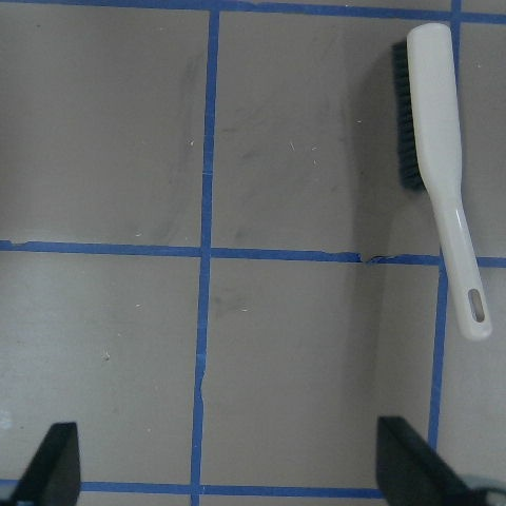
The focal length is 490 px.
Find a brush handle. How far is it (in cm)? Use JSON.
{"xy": [467, 294], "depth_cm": 40.4}
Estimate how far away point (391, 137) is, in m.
0.480
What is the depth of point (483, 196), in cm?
48.5
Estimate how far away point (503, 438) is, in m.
0.498
